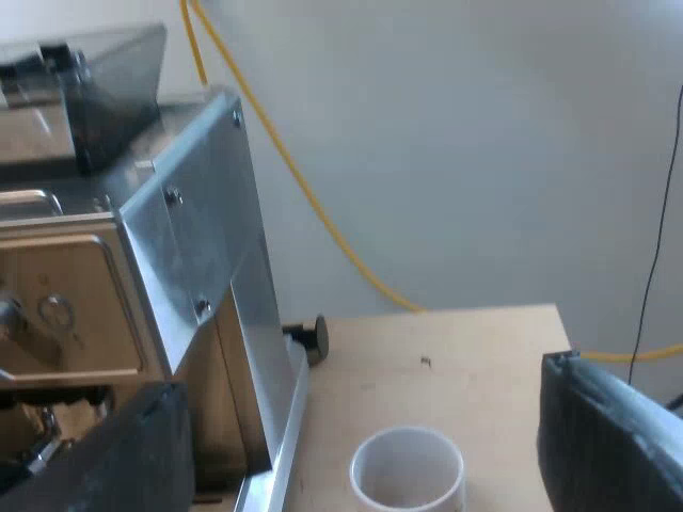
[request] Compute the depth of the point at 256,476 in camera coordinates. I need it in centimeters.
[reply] 52.9 centimeters
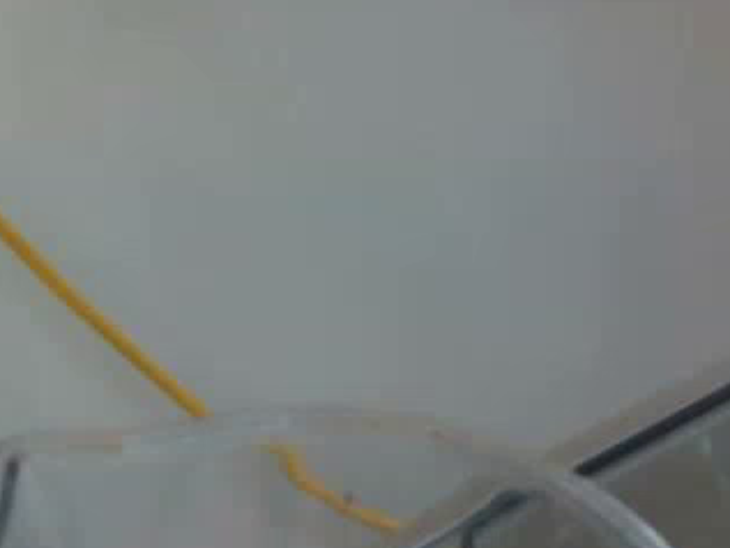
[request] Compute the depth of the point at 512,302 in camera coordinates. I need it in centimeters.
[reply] 115.0 centimeters
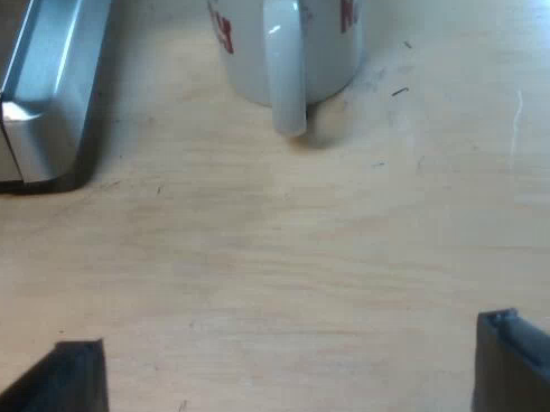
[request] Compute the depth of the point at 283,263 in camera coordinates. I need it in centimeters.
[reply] 32.2 centimeters
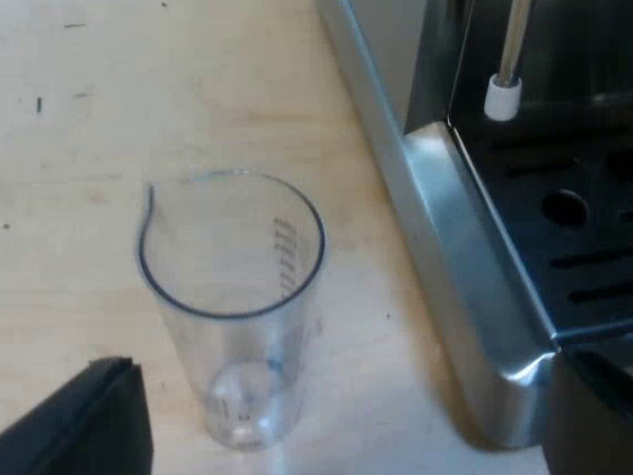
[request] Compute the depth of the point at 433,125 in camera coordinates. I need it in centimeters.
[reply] 30.1 centimeters
